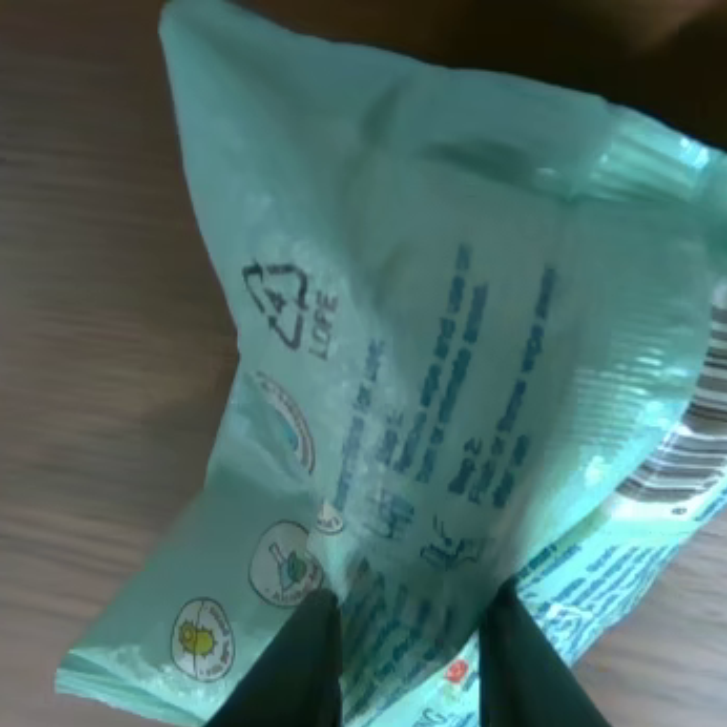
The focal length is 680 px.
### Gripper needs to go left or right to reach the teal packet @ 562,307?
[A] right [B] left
A

